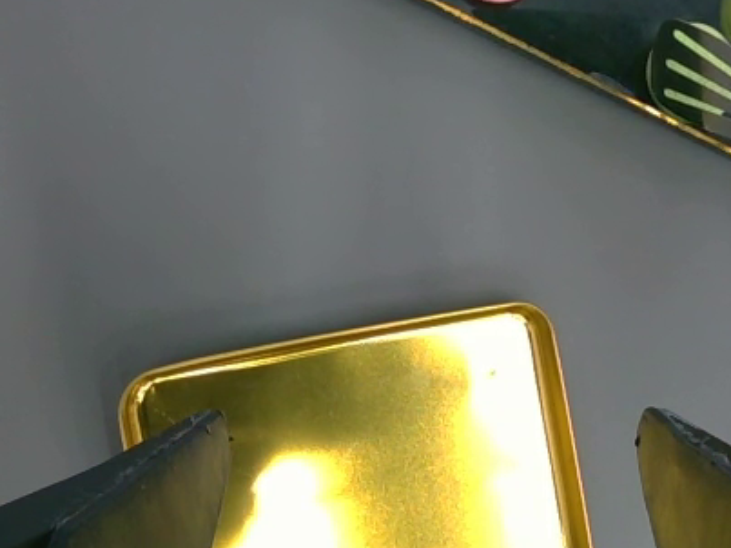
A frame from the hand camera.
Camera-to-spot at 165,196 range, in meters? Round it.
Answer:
The camera is separated from the spot at 165,196 by 0.28 m.
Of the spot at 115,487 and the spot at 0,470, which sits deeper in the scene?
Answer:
Between the spot at 115,487 and the spot at 0,470, the one lying at greater depth is the spot at 0,470.
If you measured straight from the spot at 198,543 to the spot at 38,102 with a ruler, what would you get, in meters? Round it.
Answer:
The Euclidean distance from the spot at 198,543 to the spot at 38,102 measures 0.20 m.
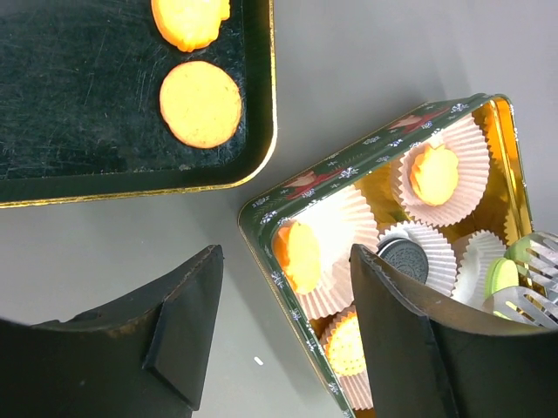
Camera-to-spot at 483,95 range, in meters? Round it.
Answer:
The camera is separated from the spot at 483,95 by 0.20 m.
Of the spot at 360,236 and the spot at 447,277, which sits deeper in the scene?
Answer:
Between the spot at 360,236 and the spot at 447,277, the one lying at greater depth is the spot at 447,277.
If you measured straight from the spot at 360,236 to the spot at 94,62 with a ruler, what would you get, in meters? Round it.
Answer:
The Euclidean distance from the spot at 360,236 to the spot at 94,62 measures 0.17 m.
